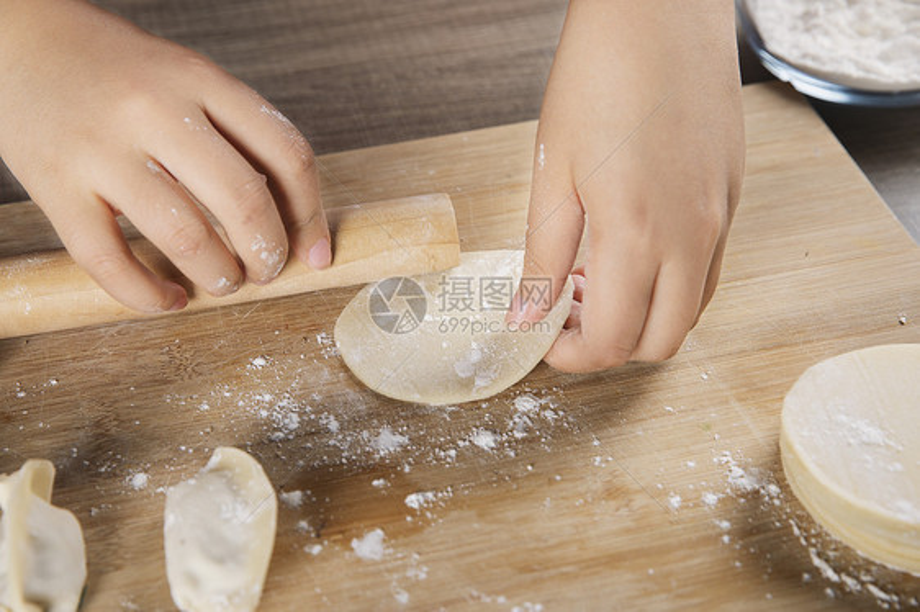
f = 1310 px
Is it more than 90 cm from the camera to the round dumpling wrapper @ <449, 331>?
no

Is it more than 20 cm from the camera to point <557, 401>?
yes

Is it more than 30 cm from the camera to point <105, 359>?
yes

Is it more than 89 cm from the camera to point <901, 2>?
no

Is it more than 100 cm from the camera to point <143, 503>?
no

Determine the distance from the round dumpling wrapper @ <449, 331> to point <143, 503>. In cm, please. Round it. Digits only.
12

